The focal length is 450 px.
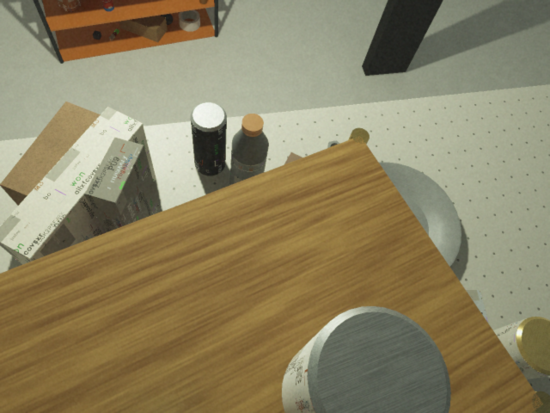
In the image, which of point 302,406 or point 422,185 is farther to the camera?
point 422,185

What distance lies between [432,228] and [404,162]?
137 millimetres

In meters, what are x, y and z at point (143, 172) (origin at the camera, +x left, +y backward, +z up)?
(0.172, -0.585, 0.045)

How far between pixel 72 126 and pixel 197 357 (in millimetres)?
479

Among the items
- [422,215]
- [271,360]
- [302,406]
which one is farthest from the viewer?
[422,215]

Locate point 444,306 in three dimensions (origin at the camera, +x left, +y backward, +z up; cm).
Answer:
(-13.6, -35.8, -8.0)

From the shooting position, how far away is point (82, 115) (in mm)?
674

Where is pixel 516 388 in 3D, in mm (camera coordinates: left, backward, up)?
(-182, -336, -137)

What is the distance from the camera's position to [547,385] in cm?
66.4

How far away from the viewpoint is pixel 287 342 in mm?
332

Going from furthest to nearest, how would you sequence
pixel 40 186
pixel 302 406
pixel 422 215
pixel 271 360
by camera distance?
1. pixel 422 215
2. pixel 40 186
3. pixel 271 360
4. pixel 302 406

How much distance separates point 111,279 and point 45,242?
0.777ft

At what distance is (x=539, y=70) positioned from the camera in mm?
2308

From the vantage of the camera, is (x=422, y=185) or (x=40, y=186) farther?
(x=422, y=185)

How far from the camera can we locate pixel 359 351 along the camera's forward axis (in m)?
0.226

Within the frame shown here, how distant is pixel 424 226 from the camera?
0.756m

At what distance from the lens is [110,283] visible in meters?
0.336

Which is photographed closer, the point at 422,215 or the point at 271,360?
the point at 271,360

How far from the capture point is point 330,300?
1.147ft

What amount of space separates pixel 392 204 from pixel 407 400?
0.206 metres

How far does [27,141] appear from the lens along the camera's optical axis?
74.7cm

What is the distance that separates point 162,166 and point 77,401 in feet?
1.643

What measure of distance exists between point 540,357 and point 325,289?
0.390 m
